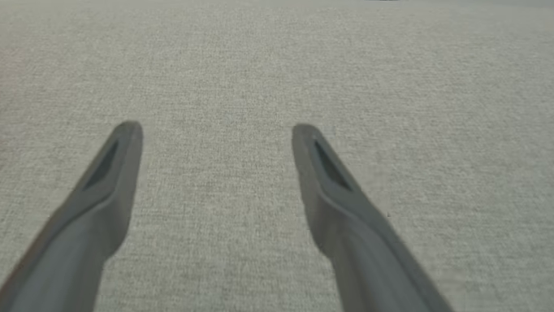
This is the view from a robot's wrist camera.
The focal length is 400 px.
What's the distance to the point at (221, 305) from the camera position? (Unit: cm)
15.9
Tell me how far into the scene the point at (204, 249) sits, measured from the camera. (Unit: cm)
17.4
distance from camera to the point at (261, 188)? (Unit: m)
0.198
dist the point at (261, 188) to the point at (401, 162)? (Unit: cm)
7.4
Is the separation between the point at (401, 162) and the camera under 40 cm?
yes
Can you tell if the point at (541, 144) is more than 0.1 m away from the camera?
yes
